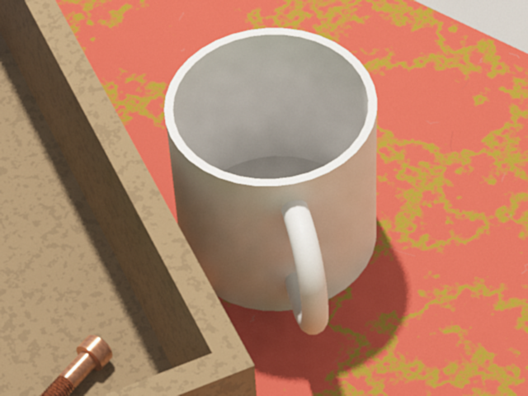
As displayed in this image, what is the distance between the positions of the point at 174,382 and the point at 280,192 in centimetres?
9.2

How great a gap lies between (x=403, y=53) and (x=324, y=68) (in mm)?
97

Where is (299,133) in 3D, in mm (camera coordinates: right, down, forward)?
(14, -26, 834)

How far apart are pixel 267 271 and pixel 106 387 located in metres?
0.075

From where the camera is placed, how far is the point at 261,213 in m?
0.756

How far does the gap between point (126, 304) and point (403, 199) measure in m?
0.121

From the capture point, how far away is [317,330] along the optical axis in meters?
0.754

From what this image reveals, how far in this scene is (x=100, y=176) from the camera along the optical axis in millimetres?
787

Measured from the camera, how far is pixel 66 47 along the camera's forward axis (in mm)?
792

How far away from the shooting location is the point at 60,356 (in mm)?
788

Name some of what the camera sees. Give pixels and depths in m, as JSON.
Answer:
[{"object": "mug", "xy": [275, 133], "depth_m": 0.836}]

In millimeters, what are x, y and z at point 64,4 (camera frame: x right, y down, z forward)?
(-88, -85, 914)

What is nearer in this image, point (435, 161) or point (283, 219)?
point (283, 219)

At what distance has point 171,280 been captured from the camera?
724 millimetres

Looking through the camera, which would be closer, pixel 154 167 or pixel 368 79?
pixel 368 79

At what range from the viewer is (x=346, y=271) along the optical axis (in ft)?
2.623

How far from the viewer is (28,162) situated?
2.794 feet

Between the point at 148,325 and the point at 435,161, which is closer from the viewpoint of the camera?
the point at 148,325
